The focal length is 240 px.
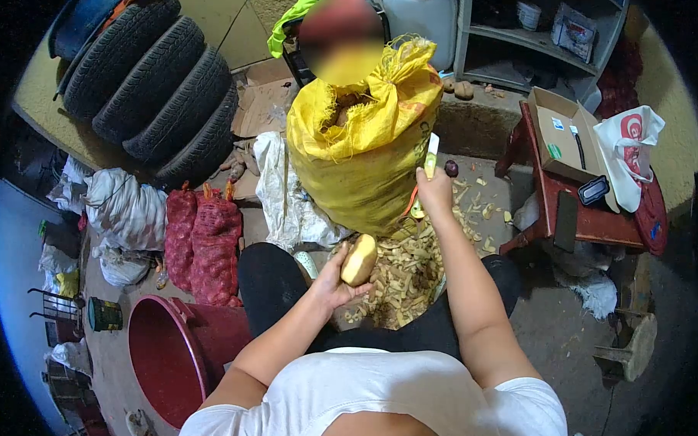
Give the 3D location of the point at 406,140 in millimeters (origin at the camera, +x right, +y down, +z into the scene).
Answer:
(140, -191, 548)

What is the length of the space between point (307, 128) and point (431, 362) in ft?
1.820

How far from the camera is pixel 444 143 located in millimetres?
883

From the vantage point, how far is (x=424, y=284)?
0.801m

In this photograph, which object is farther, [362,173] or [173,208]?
[173,208]

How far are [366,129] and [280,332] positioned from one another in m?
0.422

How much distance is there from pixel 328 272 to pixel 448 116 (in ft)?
2.333

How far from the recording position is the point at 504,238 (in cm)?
80.0

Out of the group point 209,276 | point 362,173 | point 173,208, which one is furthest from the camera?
point 173,208

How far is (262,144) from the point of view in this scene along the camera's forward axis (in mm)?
793

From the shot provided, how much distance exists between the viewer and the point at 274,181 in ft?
2.528

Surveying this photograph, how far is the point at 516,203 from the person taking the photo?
826 millimetres

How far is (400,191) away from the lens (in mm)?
654

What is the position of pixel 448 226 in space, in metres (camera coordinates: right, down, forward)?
(0.167, 0.014, 0.371)

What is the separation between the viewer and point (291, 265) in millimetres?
529

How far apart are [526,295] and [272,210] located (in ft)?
3.375

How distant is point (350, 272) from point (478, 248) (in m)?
0.669

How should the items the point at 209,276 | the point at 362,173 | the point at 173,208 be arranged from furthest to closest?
the point at 173,208 → the point at 209,276 → the point at 362,173

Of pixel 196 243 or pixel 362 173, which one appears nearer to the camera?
pixel 362 173

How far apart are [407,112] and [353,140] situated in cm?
14.0

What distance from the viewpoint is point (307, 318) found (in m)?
0.361

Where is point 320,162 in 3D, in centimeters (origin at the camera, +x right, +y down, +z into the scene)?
(-7.1, -13.8, 57.5)
